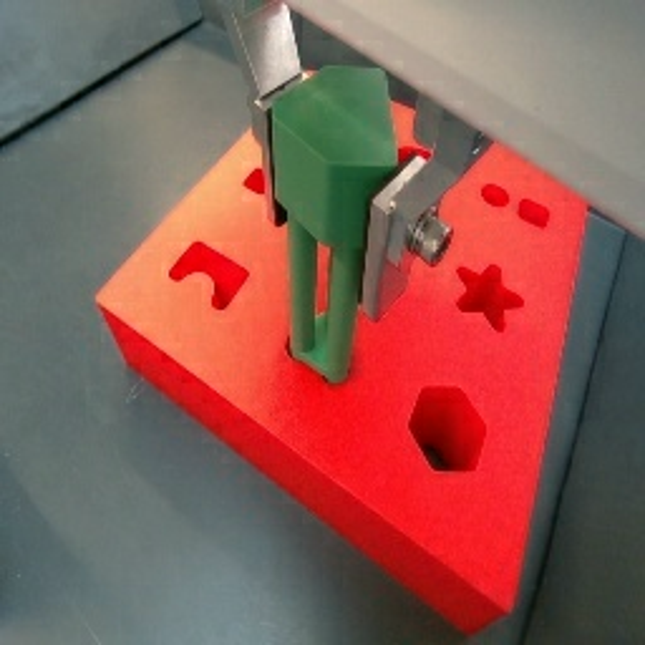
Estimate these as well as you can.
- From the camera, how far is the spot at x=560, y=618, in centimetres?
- 18.0 centimetres
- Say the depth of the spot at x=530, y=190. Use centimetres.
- 26.4 centimetres
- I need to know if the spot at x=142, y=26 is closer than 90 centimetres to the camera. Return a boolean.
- true
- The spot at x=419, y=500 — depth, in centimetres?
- 16.7 centimetres
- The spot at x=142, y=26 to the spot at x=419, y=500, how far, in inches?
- 18.7 inches
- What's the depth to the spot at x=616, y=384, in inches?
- 9.3 inches
